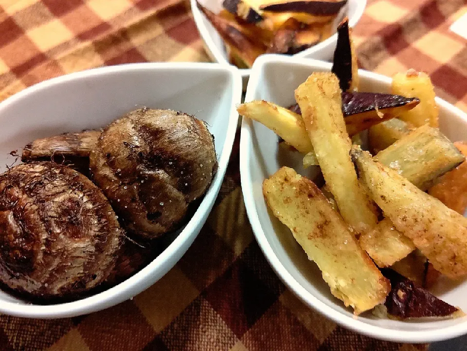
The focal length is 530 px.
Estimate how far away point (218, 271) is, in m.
0.243
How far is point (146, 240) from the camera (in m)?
0.213
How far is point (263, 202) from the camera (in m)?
0.223
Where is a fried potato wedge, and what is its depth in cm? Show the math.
Position in the image: (334, 147)
Edges: (311, 74), (361, 232)
Size in the image = sqrt((361 - 311)^2 + (232 - 74)^2) = 166 px
True size ≈ 6.5 cm
Depth = focal length * true size / size in the image = 530 * 6.5 / 166 = 20.8 cm
